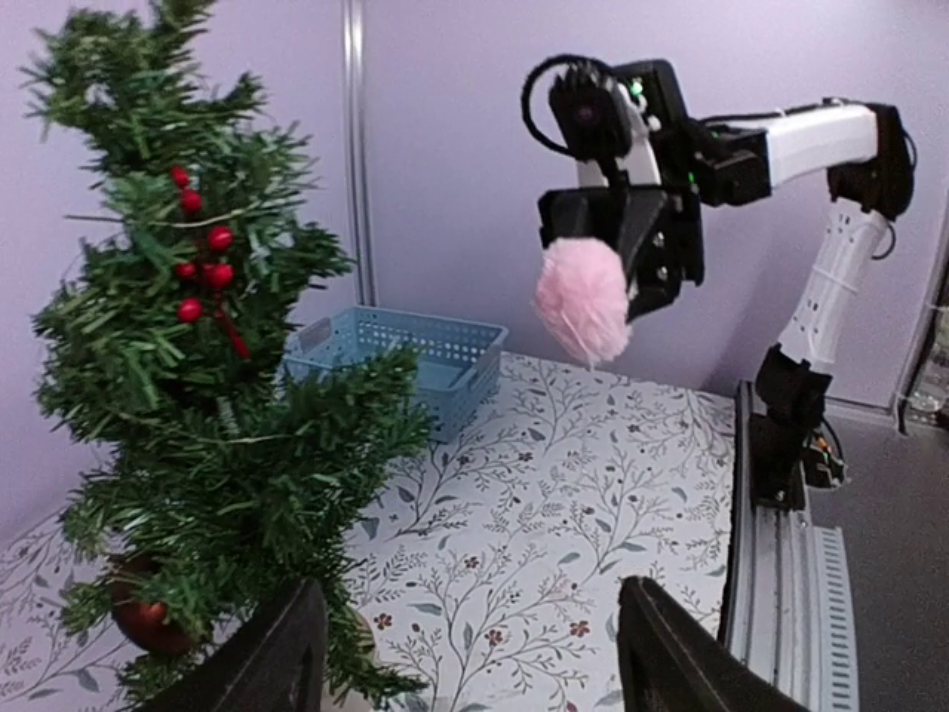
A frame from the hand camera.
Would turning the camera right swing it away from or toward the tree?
away from
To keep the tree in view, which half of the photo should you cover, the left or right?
right
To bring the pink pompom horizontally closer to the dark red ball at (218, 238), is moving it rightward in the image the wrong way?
yes
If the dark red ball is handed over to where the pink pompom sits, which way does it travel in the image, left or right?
right
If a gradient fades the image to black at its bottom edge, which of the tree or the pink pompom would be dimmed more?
the tree
